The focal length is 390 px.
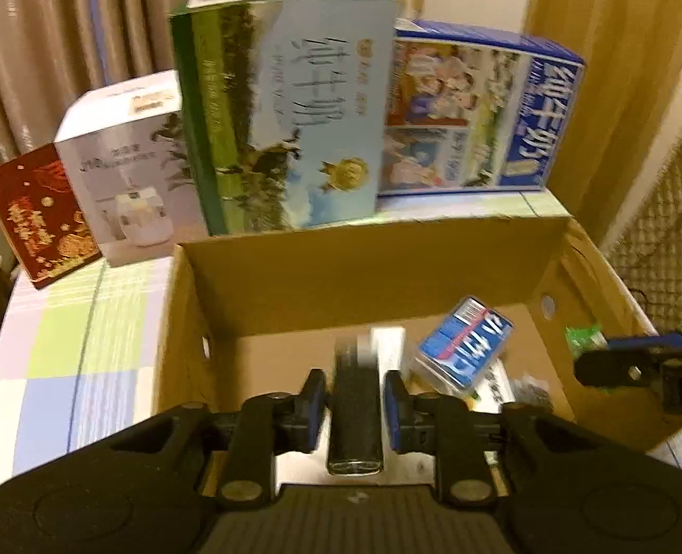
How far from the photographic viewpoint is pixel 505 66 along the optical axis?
381 millimetres

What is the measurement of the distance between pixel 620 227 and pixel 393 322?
0.796 m

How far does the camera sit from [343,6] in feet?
0.903

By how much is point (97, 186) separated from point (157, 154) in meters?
0.073

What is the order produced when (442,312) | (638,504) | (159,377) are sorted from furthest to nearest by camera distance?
(442,312) > (159,377) > (638,504)

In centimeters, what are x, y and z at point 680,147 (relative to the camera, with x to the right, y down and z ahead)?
(69.8, -27.4, 54.8)

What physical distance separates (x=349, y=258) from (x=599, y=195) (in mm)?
772

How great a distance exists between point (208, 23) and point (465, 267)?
299 millimetres

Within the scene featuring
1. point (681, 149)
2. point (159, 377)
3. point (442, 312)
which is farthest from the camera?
point (681, 149)

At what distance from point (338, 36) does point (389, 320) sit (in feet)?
0.877

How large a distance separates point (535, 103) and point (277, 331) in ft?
1.356

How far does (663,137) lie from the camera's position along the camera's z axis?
24.86 inches

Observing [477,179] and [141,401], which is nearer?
[141,401]

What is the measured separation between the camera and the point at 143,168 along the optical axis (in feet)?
1.103

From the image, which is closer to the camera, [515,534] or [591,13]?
[515,534]

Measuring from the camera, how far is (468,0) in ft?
1.744

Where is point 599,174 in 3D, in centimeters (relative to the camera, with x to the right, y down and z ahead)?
(56.5, -22.9, 70.5)

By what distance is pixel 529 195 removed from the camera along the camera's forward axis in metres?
0.530

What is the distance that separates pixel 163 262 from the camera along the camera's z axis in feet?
1.378

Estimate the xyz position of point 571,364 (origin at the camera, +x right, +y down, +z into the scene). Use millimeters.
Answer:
(215, 81, 315)

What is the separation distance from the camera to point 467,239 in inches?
11.87

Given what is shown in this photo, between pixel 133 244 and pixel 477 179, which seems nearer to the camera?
pixel 133 244

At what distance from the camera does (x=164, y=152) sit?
332 mm
